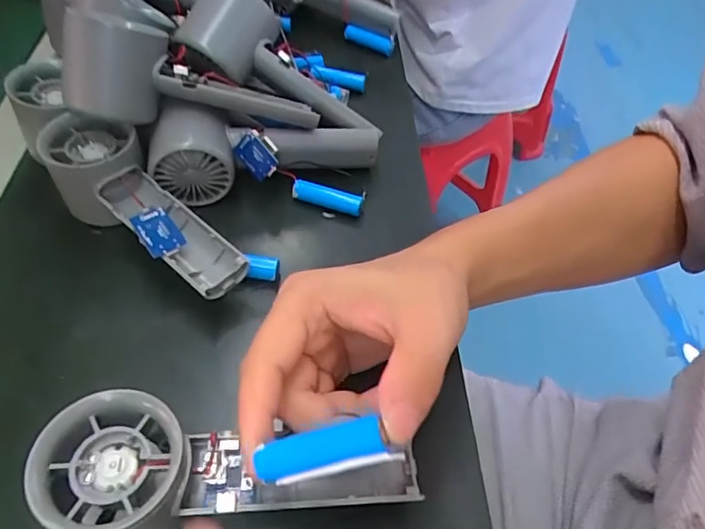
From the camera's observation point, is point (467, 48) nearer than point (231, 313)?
No

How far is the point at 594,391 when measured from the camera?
1.153 m

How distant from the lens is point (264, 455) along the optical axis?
0.198 meters

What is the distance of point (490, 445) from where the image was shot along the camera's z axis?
428 mm

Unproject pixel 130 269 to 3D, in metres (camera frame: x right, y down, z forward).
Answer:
(-0.140, 0.003, 0.333)

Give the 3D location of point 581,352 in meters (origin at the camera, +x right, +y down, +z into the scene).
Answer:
(0.492, 0.188, 1.133)

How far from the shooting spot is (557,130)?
5.752ft

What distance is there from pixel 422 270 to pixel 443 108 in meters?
0.568

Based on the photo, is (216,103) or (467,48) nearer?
(216,103)

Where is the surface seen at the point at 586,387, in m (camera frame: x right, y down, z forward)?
(0.511, 0.269, 1.153)

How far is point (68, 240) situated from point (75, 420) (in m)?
0.155

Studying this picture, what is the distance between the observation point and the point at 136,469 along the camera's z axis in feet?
0.720

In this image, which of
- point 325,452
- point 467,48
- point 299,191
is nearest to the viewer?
point 325,452

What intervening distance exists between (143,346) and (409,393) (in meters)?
0.176

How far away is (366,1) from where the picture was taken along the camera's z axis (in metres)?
0.486

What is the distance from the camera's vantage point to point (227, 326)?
32.0 cm

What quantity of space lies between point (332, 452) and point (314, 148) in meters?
0.237

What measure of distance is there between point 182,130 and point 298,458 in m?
0.227

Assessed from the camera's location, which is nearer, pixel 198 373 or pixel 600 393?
pixel 198 373

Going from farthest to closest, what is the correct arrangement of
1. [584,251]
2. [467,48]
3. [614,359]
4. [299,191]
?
[614,359] > [467,48] > [299,191] > [584,251]

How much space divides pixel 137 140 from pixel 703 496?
14.39 inches

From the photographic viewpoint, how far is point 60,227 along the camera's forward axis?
1.111 feet

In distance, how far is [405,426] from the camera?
0.193 meters
